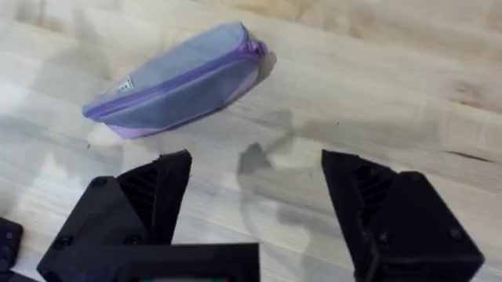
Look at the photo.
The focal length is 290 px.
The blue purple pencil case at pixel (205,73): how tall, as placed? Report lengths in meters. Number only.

0.09

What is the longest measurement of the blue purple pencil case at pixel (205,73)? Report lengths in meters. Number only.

0.20

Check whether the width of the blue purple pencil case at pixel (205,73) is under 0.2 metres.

yes

